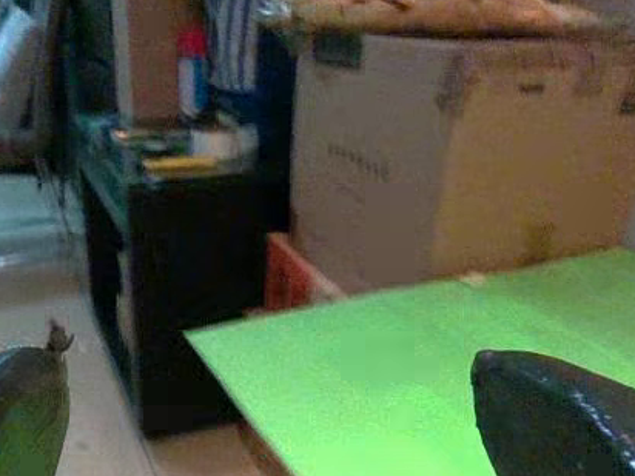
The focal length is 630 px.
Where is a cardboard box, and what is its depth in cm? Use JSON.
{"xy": [449, 156], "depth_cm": 64.2}
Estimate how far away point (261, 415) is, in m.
0.476
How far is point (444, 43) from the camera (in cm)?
63.0
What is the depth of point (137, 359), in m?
1.076
